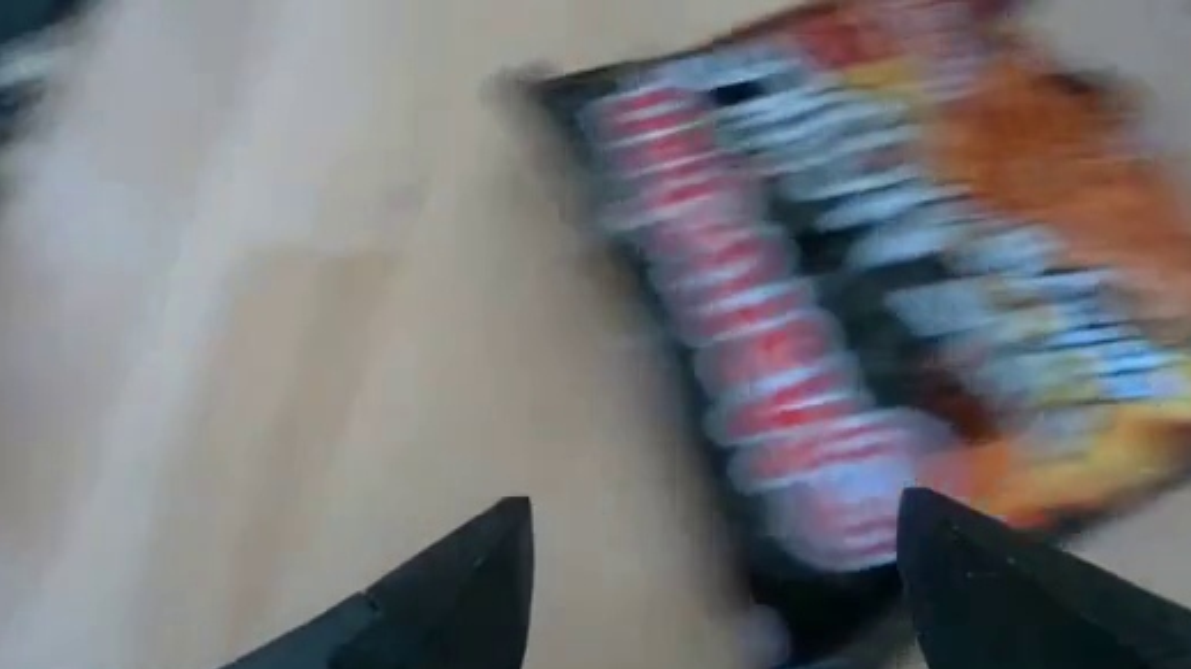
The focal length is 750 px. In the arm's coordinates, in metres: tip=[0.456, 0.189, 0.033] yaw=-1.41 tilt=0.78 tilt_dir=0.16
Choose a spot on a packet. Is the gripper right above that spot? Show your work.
Packet: at (913, 323)
Spot straight below the gripper: (692, 589)
Offset right in the image ≈ 0.041 m
Offset up in the image ≈ 0.045 m
Image right, in the arm's axes = (cos(yaw), sin(yaw)) = (cos(-1.41), sin(-1.41)) = (0.160, -0.987)
Image up, in the arm's axes = (-sin(yaw), cos(yaw)) = (0.987, 0.160)
Move = offset right * image right + offset up * image up = 0.041 * (0.160, -0.987) + 0.045 * (0.987, 0.160) = (0.051, -0.033) m
New position = tip + move = (0.456, 0.189) + (0.051, -0.033) = (0.507, 0.156) m
Length of the move = sqrt(0.051^2 + (-0.033)^2) = 0.061 m
Lined up (within 0.02 m)? 0.061 >= 0.02, so no
